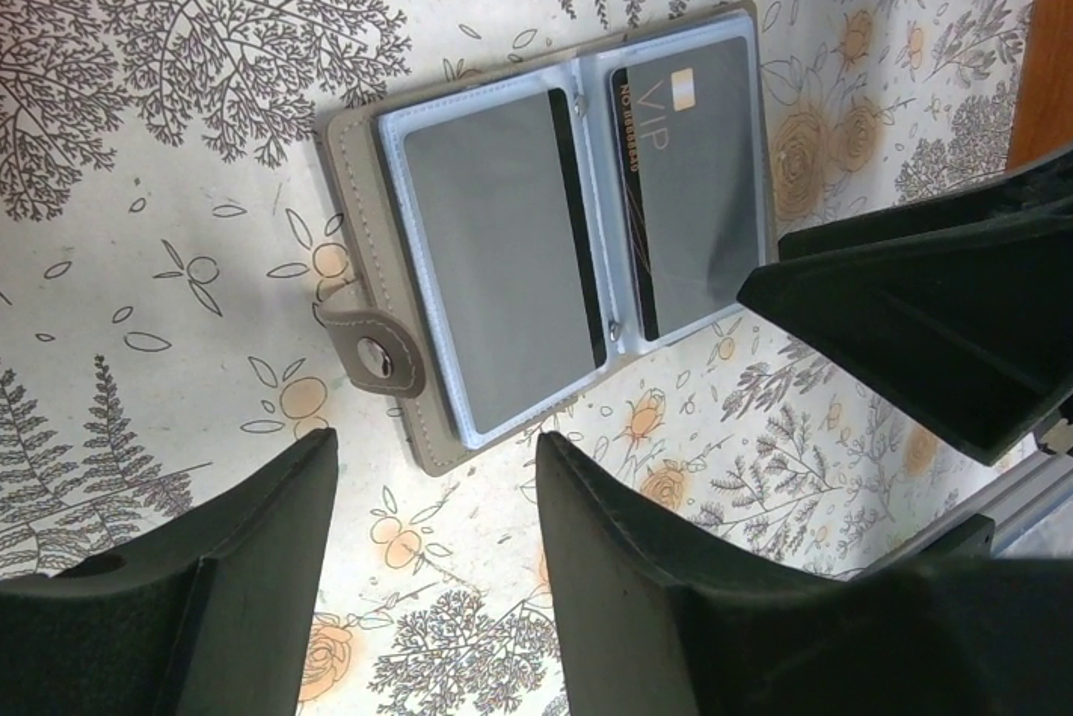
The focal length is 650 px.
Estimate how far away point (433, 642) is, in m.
0.215
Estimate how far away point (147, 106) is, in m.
0.137
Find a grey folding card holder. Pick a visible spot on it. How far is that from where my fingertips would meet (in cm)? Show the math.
Where the fingertips would meet: pixel (437, 442), depth ≈ 14.9 cm
Grey folding card holder: pixel (553, 186), depth ≈ 18.0 cm
Forward = object depth − fingertip depth = 18.0 − 14.9 = 3.1 cm
Right of the fingertips ≈ 3.2 cm
Down from the fingertips ≈ -6.7 cm
Straight-line distance = √(forward² + right² + down²) = √(3.1² + 3.2² + (-6.7)²) = 8.0 cm
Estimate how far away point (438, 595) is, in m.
0.211
